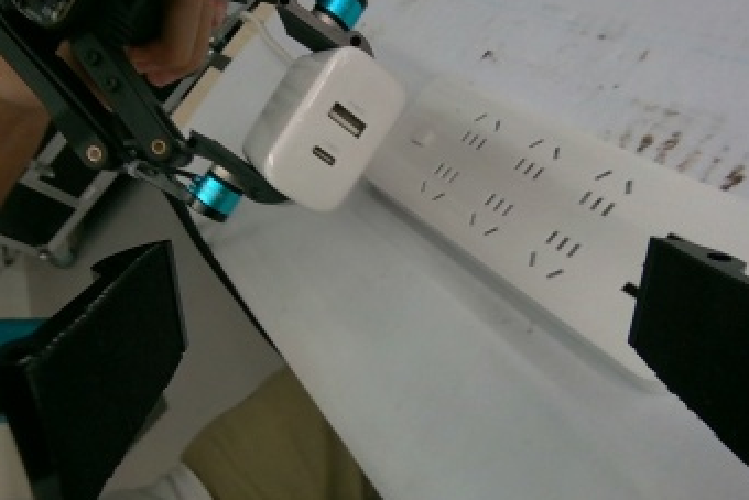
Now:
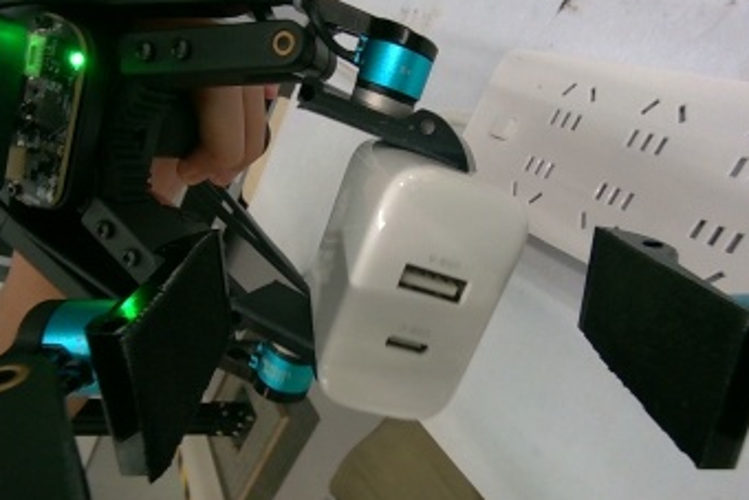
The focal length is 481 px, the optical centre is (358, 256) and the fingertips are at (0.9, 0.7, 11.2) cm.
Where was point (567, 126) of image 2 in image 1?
[473, 145]
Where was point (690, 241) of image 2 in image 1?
[545, 245]
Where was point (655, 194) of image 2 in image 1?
[527, 208]
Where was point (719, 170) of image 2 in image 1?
[572, 198]
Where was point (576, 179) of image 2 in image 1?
[472, 187]
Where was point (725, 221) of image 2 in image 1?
[570, 234]
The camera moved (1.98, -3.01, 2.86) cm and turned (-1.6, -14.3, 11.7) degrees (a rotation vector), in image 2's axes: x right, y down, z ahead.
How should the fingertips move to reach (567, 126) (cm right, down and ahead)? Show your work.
Same point in image 1: (473, 145)
Lens distortion: small
With the camera's turn undone = (473, 145) rotated by (1.6, 14.3, -11.7) degrees = (581, 84)
Parallax in y = 84 - 126 = -42 px
Pixels from centre = 84 - 256 = -172 px
Depth = (focal length * move down - pixels from centre * move ahead) / parallax = (481 * (-3.01) - (-172) * 2.86) / (-42) = (-1447.81 - (-491.92)) / (-42) = -955.89 / (-42) = 22.8 cm
Right of the camera = (x - centre x) * depth / focal length = (567 - 358) * 22.8 / 481 = 9.9 cm
Down from the camera = (y - centre y) * depth / focal length = (126 - 256) * 22.8 / 481 = -6.2 cm
Offset = (right, down, depth) - fingertips = (9.9, -6.2, 22.8) - (0.9, 0.7, 11.2) = (9.0, -6.9, 11.6) cm
If I closed now, would that point be between the fingertips? no
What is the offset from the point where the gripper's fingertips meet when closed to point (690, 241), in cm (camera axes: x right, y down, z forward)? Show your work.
Same point in image 1: (545, 245)
Lens distortion: small
With the camera's turn undone = (545, 245) rotated by (1.6, 14.3, -11.7) degrees = (692, 172)
Parallax in y = 172 - 241 = -69 px
Pixels from centre = 172 - 256 = -84 px
Depth = (focal length * move down - pixels from centre * move ahead) / parallax = (481 * (-3.01) - (-84) * 2.86) / (-69) = (-1447.81 - (-240.24)) / (-69) = -1207.57 / (-69) = 17.5 cm
Right of the camera = (x - centre x) * depth / focal length = (690 - 358) * 17.5 / 481 = 12.1 cm
Down from the camera = (y - centre y) * depth / focal length = (241 - 256) * 17.5 / 481 = -0.5 cm
Offset = (right, down, depth) - fingertips = (12.1, -0.5, 17.5) - (0.9, 0.7, 11.2) = (11.2, -1.2, 6.3) cm
If I closed now, would that point be between the fingertips? no
